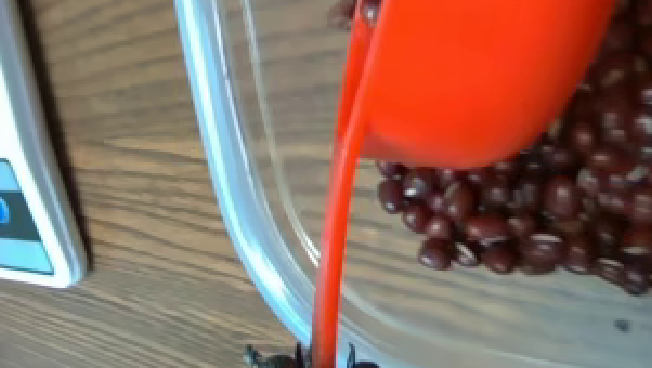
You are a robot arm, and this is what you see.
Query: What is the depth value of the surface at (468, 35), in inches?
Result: 3.7
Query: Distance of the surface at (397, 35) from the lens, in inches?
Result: 3.6
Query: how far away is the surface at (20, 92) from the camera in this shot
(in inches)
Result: 11.2
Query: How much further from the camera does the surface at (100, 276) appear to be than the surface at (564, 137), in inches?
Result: 7.3
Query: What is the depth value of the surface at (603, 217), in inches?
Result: 4.9
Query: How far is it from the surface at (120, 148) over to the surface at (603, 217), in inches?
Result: 8.0
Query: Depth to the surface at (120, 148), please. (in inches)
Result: 11.0
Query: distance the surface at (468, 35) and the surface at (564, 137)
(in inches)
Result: 1.8
